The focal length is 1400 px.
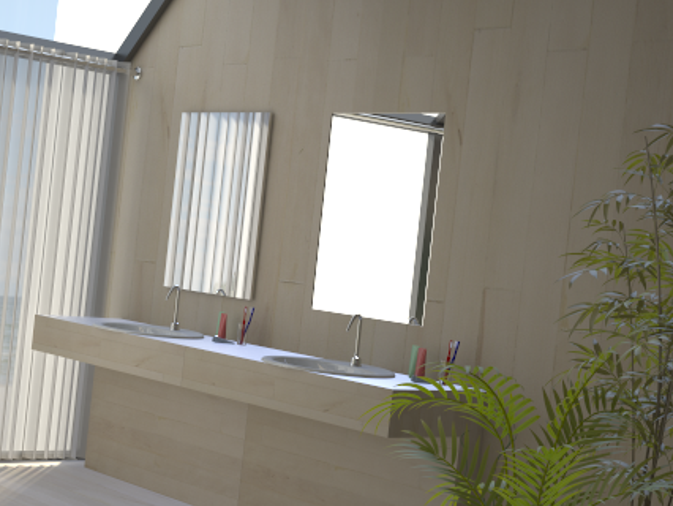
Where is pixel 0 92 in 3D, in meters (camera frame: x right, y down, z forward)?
(-1.63, -0.78, 6.66)

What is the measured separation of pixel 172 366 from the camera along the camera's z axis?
19.7 ft

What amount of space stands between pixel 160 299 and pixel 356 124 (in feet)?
5.00

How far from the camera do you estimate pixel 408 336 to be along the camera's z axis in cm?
580

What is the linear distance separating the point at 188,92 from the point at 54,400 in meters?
1.72

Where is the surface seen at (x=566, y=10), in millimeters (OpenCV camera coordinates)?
(848, -905, 5362)

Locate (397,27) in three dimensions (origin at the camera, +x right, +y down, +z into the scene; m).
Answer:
(0.25, -0.95, 5.96)

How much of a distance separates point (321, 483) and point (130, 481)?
133cm

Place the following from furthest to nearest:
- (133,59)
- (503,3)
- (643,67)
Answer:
(133,59) > (503,3) > (643,67)

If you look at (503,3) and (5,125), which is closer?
(503,3)

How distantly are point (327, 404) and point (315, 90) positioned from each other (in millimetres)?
1608

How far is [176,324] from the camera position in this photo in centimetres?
662

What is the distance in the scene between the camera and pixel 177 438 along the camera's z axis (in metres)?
6.58

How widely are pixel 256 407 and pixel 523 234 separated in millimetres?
1516

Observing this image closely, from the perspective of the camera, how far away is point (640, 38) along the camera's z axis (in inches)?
202

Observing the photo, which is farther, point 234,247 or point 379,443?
point 234,247

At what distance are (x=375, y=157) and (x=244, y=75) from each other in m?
0.98

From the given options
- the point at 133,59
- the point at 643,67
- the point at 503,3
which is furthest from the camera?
the point at 133,59

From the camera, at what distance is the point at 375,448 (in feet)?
18.7

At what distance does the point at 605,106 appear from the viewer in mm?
5210

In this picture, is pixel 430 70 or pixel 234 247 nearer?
pixel 430 70

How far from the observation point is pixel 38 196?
686 cm

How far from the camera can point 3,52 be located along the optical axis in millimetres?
6661
